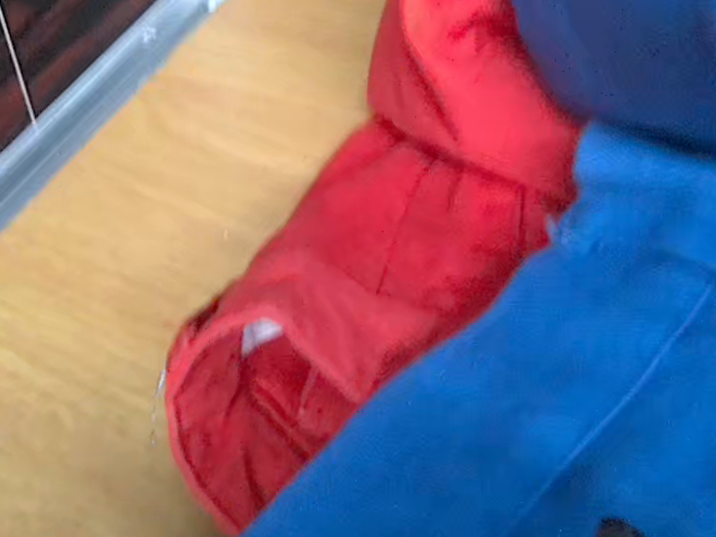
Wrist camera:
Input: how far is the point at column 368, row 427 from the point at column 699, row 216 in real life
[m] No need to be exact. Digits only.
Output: 0.09
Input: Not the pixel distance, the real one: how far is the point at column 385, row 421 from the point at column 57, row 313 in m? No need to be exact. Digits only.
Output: 0.15
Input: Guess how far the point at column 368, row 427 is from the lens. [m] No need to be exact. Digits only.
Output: 0.17
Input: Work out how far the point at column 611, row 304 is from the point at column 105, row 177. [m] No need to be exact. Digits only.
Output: 0.22
